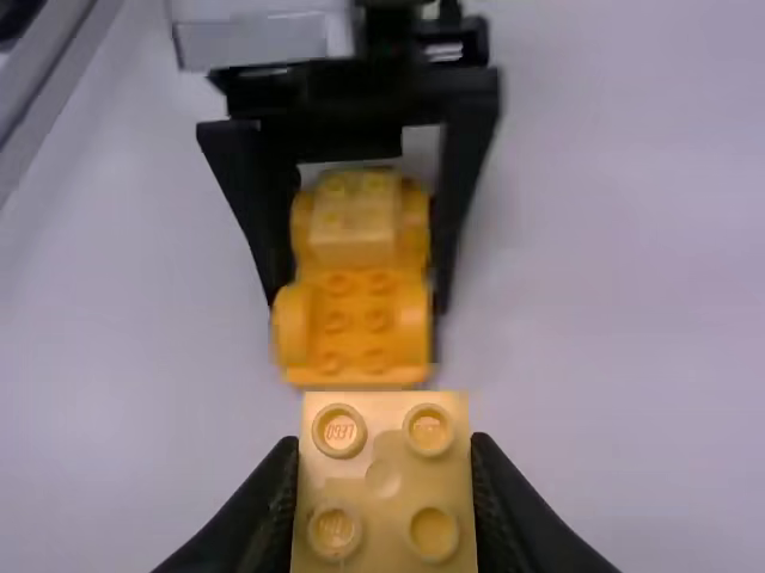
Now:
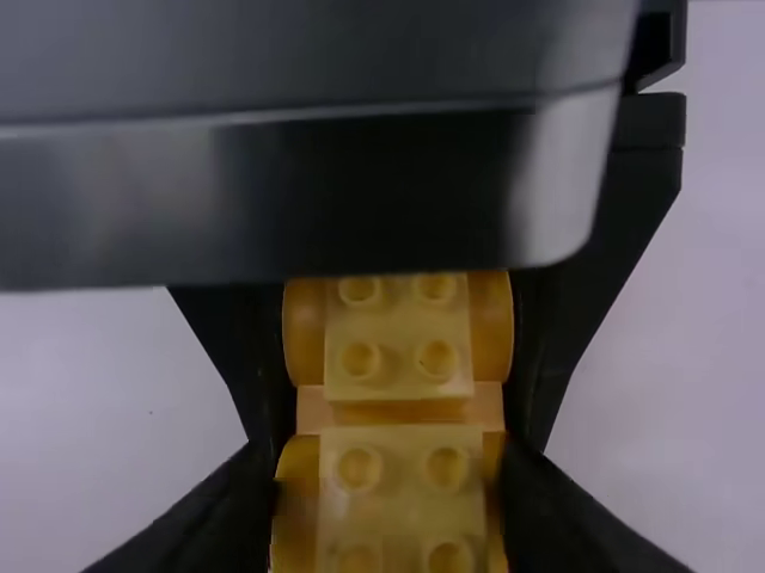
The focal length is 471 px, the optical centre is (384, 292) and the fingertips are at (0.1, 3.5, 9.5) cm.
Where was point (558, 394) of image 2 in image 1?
[447, 251]
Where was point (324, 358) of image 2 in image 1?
[312, 226]
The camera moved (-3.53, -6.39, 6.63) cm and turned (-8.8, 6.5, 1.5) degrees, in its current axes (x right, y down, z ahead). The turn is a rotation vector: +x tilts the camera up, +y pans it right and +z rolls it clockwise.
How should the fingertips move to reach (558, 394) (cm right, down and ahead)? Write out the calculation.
Same point in image 1: (447, 251)
Lens distortion: small
Corrected for the turn = (447, 251) rotated by (8.8, -6.5, -1.5) degrees = (392, 176)
Shift in y = 176 - 394 = -218 px
Pixels from centre = 176 - 292 = -116 px
Depth = (focal length · move down - pixels from centre · move ahead) / shift = (471 · (-6.39) - (-116) · 6.63) / (-218) = (-3009.69 - (-769.08)) / (-218) = -2240.61 / (-218) = 10.3 cm
Right of the camera = (x - centre x) · depth / focal length = (558 - 384) · 10.3 / 471 = 3.8 cm
Down from the camera = (y - centre y) · depth / focal length = (394 - 292) · 10.3 / 471 = 2.2 cm
From the fingertips = (right, down, depth) - fingertips = (3.8, 2.2, 10.3) - (0.1, 3.5, 9.5) = (3.7, -1.3, 0.8) cm
Between the fingers? maybe
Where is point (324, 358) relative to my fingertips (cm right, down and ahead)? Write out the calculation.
Same point in image 1: (312, 226)
Lens distortion: small
Corrected for the turn = (312, 226) rotated by (8.8, -6.5, -1.5) degrees = (250, 150)
Shift in y = 150 - 358 = -208 px
Pixels from centre = 150 - 292 = -142 px
Depth = (focal length · move down - pixels from centre · move ahead) / shift = (471 · (-6.39) - (-142) · 6.63) / (-208) = (-3009.69 - (-941.46)) / (-208) = -2068.23 / (-208) = 9.9 cm
Right of the camera = (x - centre x) · depth / focal length = (324 - 384) · 9.9 / 471 = -1.3 cm
Down from the camera = (y - centre y) · depth / focal length = (358 - 292) · 9.9 / 471 = 1.4 cm
From the fingertips = (right, down, depth) - fingertips = (-1.3, 1.4, 9.9) - (0.1, 3.5, 9.5) = (-1.4, -2.1, 0.4) cm
Between the fingers? maybe
